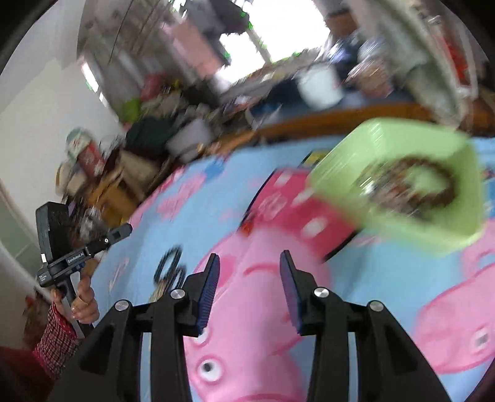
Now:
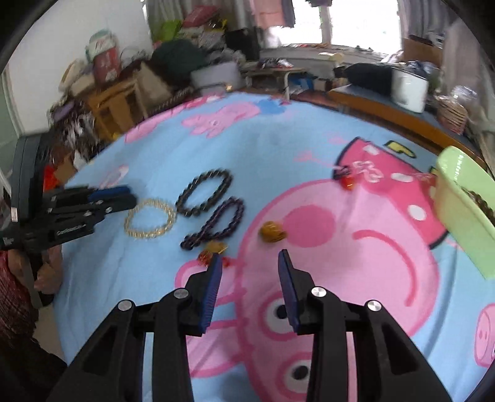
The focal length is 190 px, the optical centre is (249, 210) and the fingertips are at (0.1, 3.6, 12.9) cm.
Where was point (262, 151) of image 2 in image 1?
[200, 220]
